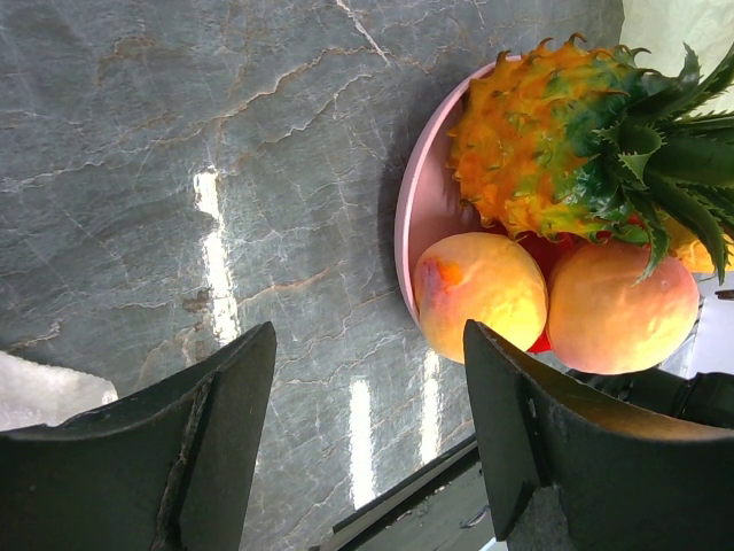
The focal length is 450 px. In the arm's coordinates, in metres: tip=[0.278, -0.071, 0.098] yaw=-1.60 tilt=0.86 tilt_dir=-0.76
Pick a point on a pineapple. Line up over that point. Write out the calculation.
Pineapple: at (579, 142)
Going straight down, the gripper lands at: (254, 275)
Offset right in the image ≈ 0.110 m
Offset up in the image ≈ 0.061 m
Image right, in the arm's axes = (cos(yaw), sin(yaw)) = (cos(-1.60), sin(-1.60)) = (-0.029, -1.000)
Image up, in the arm's axes = (-sin(yaw), cos(yaw)) = (1.000, -0.029)
Move = offset right × image right + offset up × image up = 0.110 × (-0.029, -1.000) + 0.061 × (1.000, -0.029) = (0.058, -0.112) m
Goal = tip + move = (0.278, -0.071) + (0.058, -0.112) = (0.336, -0.183) m
Distance to move = √(0.058² + (-0.112)²) = 0.126 m
Lined up already (within 0.02 m)? 0.126 ≥ 0.02, so no
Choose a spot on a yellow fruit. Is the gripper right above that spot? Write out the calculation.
Yellow fruit: at (475, 276)
Going straight down, the gripper lands at: (254, 275)
Offset right in the image ≈ 0.095 m
Offset up in the image ≈ -0.004 m
Image right, in the arm's axes = (cos(yaw), sin(yaw)) = (cos(-1.60), sin(-1.60)) = (-0.029, -1.000)
Image up, in the arm's axes = (-sin(yaw), cos(yaw)) = (1.000, -0.029)
Move = offset right × image right + offset up × image up = 0.095 × (-0.029, -1.000) + (-0.004) × (1.000, -0.029) = (-0.007, -0.095) m
Goal = tip + move = (0.278, -0.071) + (-0.007, -0.095) = (0.271, -0.166) m
Distance to move = √((-0.007)² + (-0.095)²) = 0.095 m
Lined up (within 0.02 m)? 0.095 ≥ 0.02, so no
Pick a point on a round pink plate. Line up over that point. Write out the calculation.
Round pink plate: at (429, 215)
Going straight down, the gripper lands at: (254, 275)
Offset right in the image ≈ 0.108 m
Offset up in the image ≈ 0.021 m
Image right, in the arm's axes = (cos(yaw), sin(yaw)) = (cos(-1.60), sin(-1.60)) = (-0.029, -1.000)
Image up, in the arm's axes = (-sin(yaw), cos(yaw)) = (1.000, -0.029)
Move = offset right × image right + offset up × image up = 0.108 × (-0.029, -1.000) + 0.021 × (1.000, -0.029) = (0.018, -0.109) m
Goal = tip + move = (0.278, -0.071) + (0.018, -0.109) = (0.296, -0.180) m
Distance to move = √(0.018² + (-0.109)²) = 0.110 m
Lined up already (within 0.02 m)? 0.110 ≥ 0.02, so no
